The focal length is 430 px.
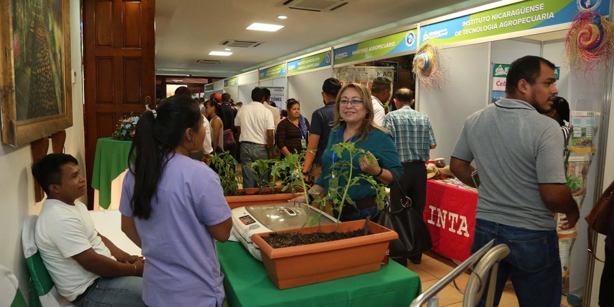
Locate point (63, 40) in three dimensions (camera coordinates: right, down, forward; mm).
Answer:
(-1505, -699, 2639)

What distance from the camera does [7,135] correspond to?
1479mm

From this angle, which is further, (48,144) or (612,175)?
(612,175)

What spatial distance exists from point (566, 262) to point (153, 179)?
3.09 meters

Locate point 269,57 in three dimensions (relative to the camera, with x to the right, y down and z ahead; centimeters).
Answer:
(-117, -302, 1342)

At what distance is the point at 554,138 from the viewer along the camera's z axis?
1.61 meters

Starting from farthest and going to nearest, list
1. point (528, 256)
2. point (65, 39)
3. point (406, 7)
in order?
point (406, 7) → point (65, 39) → point (528, 256)

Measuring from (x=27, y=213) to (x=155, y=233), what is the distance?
0.88 meters

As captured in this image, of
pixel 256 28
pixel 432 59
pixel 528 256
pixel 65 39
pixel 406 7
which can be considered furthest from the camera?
pixel 256 28

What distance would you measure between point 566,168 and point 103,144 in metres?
3.69

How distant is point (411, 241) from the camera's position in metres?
2.18

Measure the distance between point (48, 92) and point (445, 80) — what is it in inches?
147

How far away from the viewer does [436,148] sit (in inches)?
193

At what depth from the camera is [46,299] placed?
1.68m

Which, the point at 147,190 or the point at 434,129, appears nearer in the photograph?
the point at 147,190

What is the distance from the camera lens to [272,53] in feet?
40.5

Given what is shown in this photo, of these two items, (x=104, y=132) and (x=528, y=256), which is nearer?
(x=528, y=256)

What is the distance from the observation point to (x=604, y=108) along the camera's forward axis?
114 inches

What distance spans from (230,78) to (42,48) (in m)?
13.7

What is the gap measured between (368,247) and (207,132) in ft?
11.9

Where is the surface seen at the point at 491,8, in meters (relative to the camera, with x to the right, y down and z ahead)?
(1.61, -1.27, 3.73)

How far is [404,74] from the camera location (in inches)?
259

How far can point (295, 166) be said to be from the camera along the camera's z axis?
172cm
